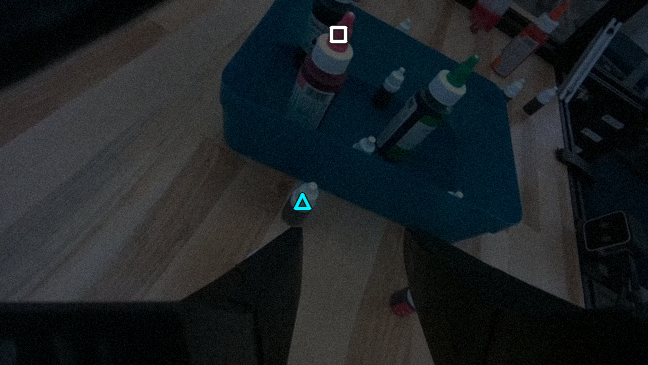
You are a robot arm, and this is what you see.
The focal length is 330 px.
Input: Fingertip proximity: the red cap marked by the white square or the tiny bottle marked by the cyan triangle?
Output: the tiny bottle
